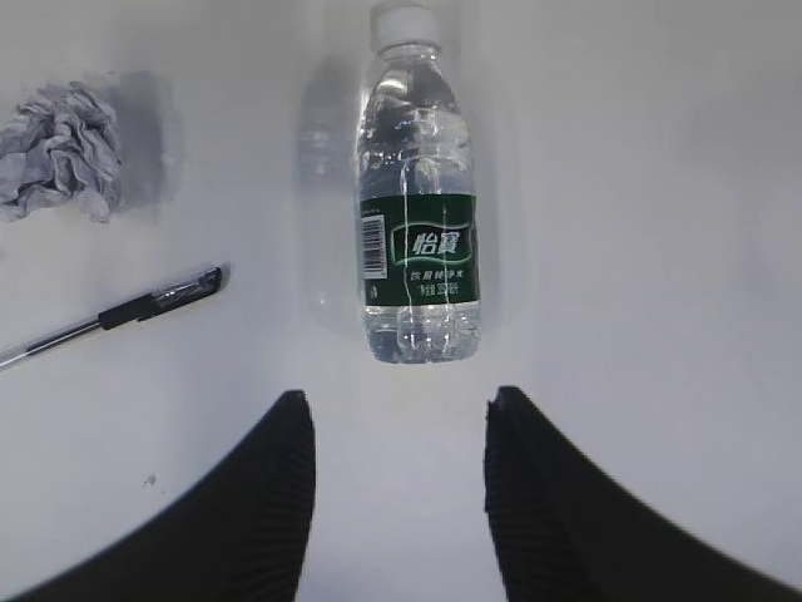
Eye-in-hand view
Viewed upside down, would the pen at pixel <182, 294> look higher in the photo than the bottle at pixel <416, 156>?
yes
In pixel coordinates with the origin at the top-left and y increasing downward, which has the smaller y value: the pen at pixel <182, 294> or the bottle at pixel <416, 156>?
the bottle
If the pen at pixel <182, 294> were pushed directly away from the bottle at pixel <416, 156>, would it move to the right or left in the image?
left
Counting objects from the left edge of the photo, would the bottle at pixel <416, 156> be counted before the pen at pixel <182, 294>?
no
